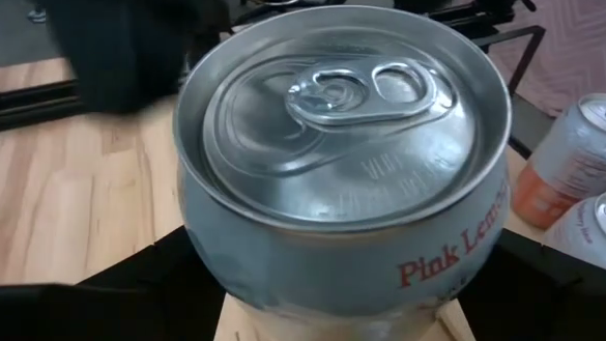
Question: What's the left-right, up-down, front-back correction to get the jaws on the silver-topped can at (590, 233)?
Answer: Right: 16.6 centimeters, down: 5.6 centimeters and forward: 8.1 centimeters

